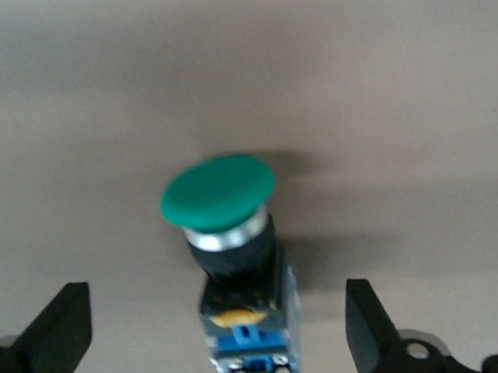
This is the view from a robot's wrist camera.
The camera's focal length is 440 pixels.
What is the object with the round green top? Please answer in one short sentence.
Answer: It is a mushroom-head push button.
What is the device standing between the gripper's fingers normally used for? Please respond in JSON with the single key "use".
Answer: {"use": "being pressed by hand to operate a machine or electrical circuit"}
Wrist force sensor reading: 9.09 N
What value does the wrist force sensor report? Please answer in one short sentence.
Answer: The wrist force sensor reports 9.09 N.
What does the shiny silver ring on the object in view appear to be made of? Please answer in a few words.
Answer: It appears to be metal.
